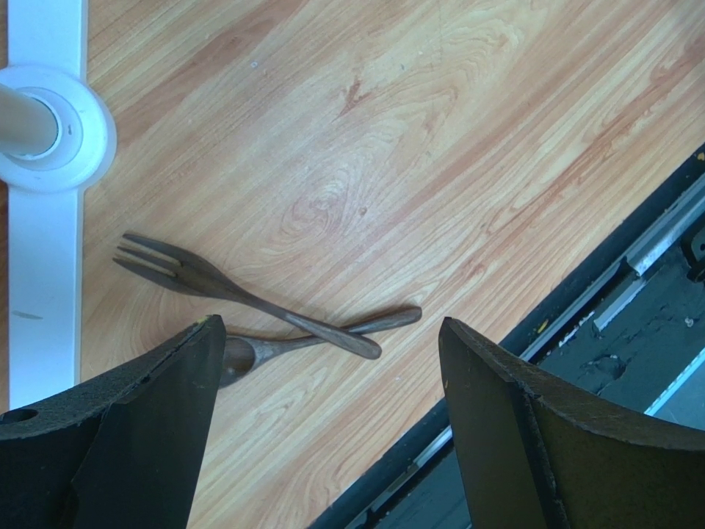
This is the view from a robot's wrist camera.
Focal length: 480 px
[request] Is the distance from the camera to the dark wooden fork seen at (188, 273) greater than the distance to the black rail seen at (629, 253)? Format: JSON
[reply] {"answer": false}
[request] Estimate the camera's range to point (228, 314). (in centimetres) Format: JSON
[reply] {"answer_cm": 28.0}
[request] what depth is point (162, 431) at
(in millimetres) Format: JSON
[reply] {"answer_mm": 95}
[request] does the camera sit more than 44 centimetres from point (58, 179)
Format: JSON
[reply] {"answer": false}
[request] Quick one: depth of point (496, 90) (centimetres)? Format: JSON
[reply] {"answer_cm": 31.8}
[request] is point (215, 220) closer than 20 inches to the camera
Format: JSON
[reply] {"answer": true}
